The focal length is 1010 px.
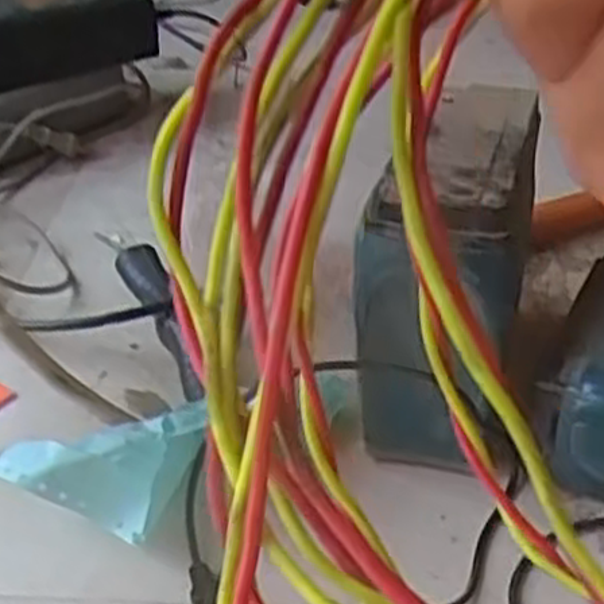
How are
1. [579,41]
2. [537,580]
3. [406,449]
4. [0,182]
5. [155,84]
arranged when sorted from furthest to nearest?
1. [155,84]
2. [0,182]
3. [406,449]
4. [537,580]
5. [579,41]

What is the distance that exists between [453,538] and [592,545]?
0.258 ft

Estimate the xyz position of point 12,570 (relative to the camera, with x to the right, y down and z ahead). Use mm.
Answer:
(-157, 146, 553)

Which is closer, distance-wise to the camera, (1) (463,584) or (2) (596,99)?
(2) (596,99)

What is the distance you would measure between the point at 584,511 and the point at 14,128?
56.4cm

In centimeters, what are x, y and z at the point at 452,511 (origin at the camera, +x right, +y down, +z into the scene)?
(8.6, 12.0, 57.3)

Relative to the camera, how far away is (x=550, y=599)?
522mm

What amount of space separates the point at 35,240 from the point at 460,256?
1.335 ft

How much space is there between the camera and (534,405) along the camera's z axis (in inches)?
21.77

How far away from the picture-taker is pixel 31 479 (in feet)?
1.780

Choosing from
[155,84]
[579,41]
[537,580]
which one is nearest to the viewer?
[579,41]

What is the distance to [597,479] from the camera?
552 mm

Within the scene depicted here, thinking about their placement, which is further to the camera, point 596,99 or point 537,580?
point 537,580

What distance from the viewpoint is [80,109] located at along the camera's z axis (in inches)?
34.89

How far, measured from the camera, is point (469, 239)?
51.0cm

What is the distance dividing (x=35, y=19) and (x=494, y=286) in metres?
0.536

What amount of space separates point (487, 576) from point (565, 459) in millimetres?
80

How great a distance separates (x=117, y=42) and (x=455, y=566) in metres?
0.584

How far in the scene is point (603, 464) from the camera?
53.9 centimetres

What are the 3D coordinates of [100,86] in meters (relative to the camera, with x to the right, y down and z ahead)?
(-0.177, -0.188, 0.914)

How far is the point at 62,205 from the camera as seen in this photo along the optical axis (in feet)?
2.835

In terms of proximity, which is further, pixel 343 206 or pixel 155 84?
pixel 155 84

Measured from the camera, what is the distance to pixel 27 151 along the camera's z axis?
880 millimetres
